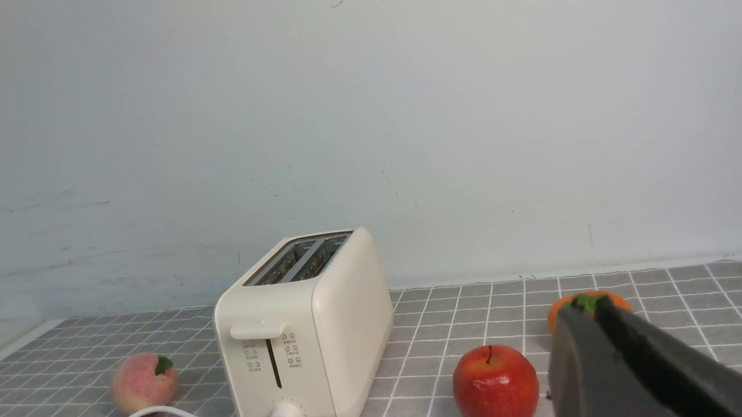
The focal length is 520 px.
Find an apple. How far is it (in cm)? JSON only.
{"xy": [495, 380], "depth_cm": 48.5}
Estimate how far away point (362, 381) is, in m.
0.571
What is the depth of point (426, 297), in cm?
83.8
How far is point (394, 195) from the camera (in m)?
0.839
